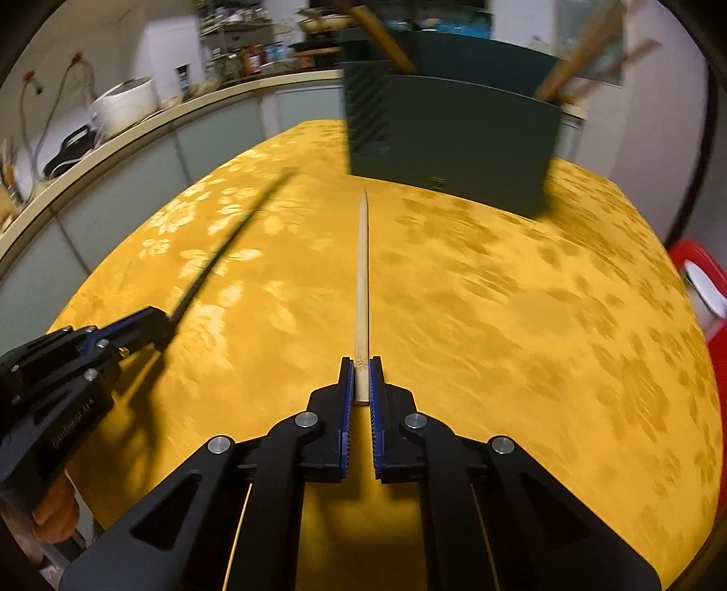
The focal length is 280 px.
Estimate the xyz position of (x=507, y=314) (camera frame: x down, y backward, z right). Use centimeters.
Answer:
(1.0, -15.1, 8.8)

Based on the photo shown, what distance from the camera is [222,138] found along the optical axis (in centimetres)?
78.1

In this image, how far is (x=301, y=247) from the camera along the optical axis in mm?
199

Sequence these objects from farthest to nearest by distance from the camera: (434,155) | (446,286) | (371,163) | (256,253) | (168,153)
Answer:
(168,153) → (371,163) → (434,155) → (256,253) → (446,286)

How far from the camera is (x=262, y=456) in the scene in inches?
2.40

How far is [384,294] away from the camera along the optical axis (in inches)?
6.50

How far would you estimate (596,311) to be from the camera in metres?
0.148

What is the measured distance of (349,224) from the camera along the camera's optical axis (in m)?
0.216

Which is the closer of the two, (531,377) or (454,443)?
(454,443)

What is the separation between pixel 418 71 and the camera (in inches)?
7.17

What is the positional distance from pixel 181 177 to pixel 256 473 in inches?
36.05

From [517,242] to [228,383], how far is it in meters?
0.225

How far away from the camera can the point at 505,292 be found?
0.162 m

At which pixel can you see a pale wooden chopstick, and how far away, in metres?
[362, 273], 0.175 metres

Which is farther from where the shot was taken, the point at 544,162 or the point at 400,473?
the point at 544,162

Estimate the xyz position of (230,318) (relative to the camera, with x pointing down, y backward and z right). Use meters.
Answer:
(0.012, -0.157, -0.079)

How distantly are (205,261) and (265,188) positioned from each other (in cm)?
12.1

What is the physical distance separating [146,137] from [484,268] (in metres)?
0.851
